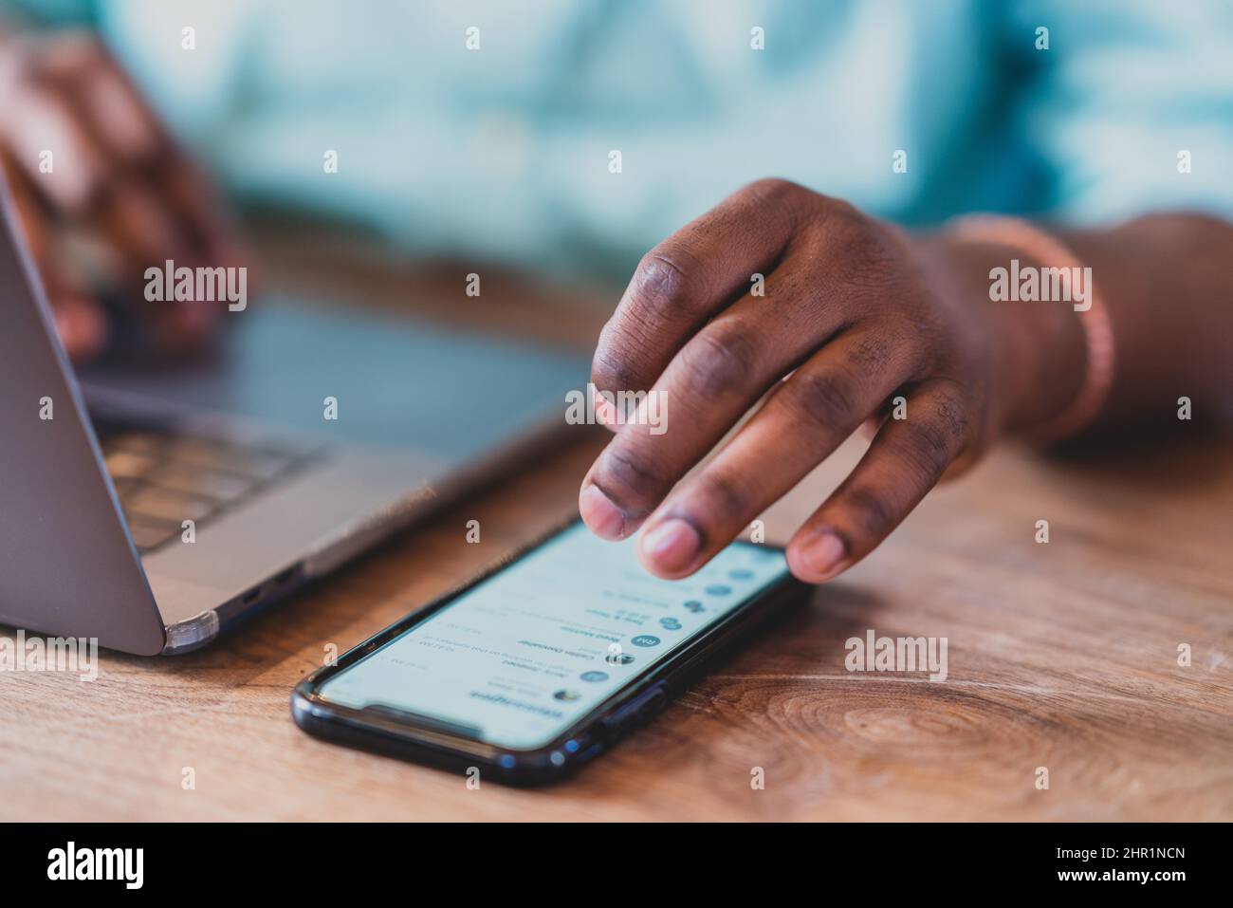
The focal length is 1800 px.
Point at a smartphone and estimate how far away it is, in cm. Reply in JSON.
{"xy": [539, 657], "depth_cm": 47.5}
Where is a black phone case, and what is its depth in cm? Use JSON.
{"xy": [558, 749], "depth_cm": 43.8}
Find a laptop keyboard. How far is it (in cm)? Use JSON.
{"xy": [185, 477], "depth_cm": 56.9}
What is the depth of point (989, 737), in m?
0.47
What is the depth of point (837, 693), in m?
0.48
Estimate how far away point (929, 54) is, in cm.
81.8
